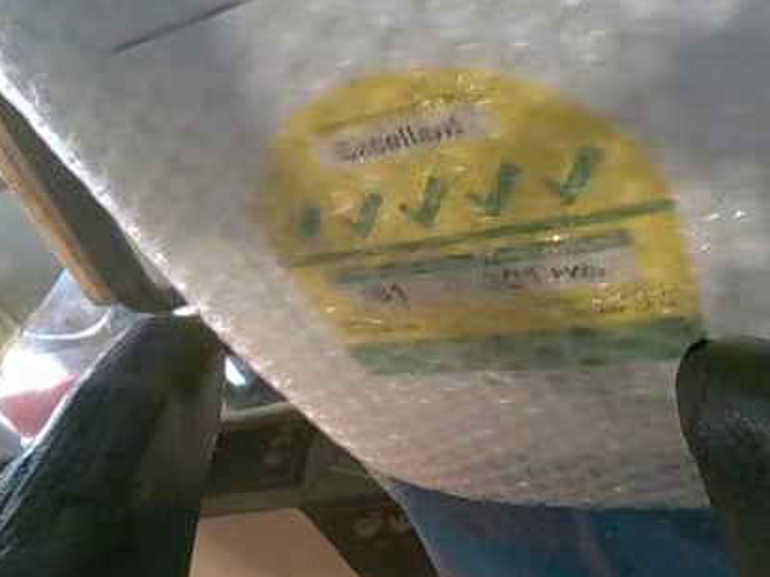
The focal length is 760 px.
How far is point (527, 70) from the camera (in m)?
0.114
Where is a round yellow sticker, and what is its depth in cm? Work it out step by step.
Position in the image: (469, 221)
Opposite edges: (269, 226), (673, 212)
Apparent size = sqrt((673 - 269)^2 + (226 - 212)^2) = 404 px
Actual size ≈ 7.7 cm
Distance from the camera = focal length * actual size / apparent size = 760 * 7.7 / 404 = 14.5 cm
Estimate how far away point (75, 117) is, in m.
0.146
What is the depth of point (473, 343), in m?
0.168
